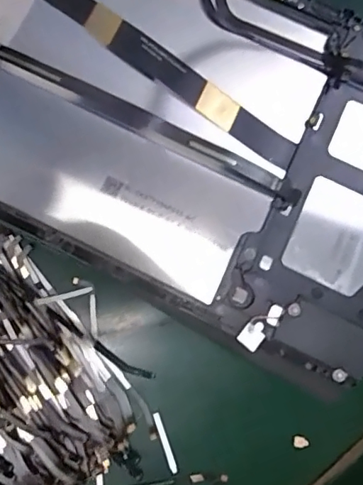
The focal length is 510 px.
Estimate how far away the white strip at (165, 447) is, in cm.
28.3
